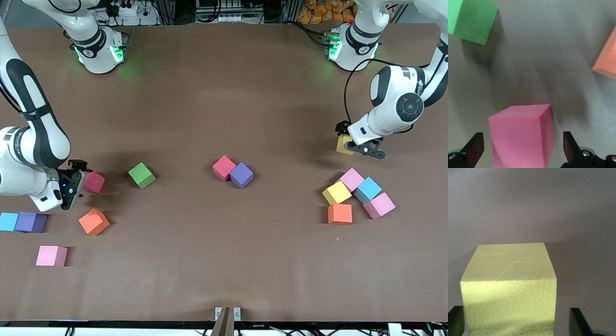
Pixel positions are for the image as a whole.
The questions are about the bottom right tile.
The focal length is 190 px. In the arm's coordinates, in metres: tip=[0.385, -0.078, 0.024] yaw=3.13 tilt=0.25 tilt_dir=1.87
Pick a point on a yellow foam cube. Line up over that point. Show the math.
Yellow foam cube: at (509, 295)
Spot straight below the gripper: (516, 318)
Error right in the image: about -0.004 m
Error up in the image: about 0.044 m
Image right, in the arm's axes = (cos(yaw), sin(yaw)) = (cos(3.13), sin(3.13)) = (-1.000, 0.012)
Image up, in the arm's axes = (-sin(yaw), cos(yaw)) = (-0.012, -1.000)
Move = error right * image right + error up * image up = -0.004 * (-1.000, 0.012) + 0.044 * (-0.012, -1.000) = (0.003, -0.044) m
Goal = tip + move = (0.385, -0.078) + (0.003, -0.044) = (0.388, -0.122) m
Length of the move = sqrt(0.003^2 + (-0.044)^2) = 0.044 m
Lined up before moving (within 0.02 m)? 0.044 >= 0.02, so no
